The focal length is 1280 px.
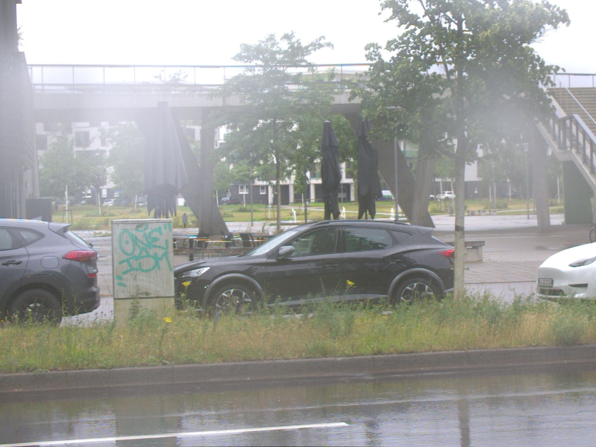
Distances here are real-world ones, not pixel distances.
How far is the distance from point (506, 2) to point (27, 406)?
7.60 meters

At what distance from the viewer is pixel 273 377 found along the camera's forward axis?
12.3m

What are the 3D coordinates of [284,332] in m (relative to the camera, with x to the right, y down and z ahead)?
(-0.15, 1.18, 13.92)

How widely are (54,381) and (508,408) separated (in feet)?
15.6

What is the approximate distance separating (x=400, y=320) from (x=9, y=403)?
505 centimetres

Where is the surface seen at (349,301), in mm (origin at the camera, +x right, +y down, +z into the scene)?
(630, 945, 15533)

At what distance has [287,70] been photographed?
4749cm

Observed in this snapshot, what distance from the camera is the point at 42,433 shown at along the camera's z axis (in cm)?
1280

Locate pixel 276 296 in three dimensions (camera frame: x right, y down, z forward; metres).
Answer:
(-0.28, 0.96, 16.83)

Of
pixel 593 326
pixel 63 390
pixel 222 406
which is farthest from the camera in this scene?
pixel 593 326

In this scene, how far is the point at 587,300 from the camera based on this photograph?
15.9 meters

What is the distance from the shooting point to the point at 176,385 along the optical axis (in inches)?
471

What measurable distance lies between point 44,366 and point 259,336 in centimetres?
260

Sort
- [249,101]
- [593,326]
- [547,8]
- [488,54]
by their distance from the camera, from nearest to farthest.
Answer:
[593,326], [547,8], [488,54], [249,101]

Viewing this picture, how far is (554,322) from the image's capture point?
13804mm

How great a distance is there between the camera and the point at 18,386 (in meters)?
11.7

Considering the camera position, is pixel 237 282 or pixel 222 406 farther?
pixel 237 282

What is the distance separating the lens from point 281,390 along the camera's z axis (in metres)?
12.4

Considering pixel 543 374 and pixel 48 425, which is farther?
pixel 543 374

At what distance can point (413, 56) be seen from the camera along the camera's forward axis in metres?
16.4

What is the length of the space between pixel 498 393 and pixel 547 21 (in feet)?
13.7

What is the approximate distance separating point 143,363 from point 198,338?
928 mm

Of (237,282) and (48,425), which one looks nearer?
(48,425)
